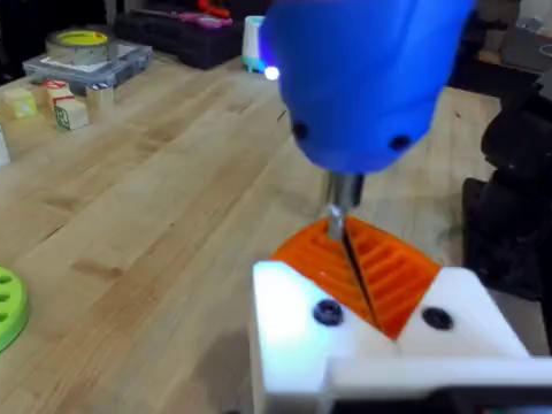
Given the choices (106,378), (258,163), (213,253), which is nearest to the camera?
(106,378)

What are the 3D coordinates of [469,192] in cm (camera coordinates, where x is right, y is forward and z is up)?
(24.0, 54.7, 1.8)

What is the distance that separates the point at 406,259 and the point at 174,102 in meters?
0.59

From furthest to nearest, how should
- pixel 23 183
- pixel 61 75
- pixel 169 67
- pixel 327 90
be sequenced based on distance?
pixel 169 67, pixel 61 75, pixel 23 183, pixel 327 90

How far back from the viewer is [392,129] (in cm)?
9.6

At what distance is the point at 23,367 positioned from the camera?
28.1 centimetres

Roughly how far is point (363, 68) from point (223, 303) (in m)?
0.30

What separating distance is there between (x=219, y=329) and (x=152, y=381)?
6.6 centimetres

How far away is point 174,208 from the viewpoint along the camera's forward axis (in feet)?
1.47

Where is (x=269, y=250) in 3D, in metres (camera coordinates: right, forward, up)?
(-0.007, 0.418, -0.043)

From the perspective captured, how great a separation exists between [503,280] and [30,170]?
51.6 cm

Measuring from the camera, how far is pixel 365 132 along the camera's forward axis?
95 millimetres

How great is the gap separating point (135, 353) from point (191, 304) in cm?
6.2

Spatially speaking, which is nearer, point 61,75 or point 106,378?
point 106,378

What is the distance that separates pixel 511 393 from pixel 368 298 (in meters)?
0.05

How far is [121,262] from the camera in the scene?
37.4 centimetres

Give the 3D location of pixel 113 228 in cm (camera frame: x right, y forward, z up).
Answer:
(-16.4, 40.9, -2.1)

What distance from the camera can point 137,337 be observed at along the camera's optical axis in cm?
31.5

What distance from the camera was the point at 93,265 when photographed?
366 mm

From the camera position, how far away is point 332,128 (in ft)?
0.32

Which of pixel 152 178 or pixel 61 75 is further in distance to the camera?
pixel 61 75

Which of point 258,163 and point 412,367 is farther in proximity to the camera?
point 258,163

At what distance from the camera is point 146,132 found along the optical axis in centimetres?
57.5
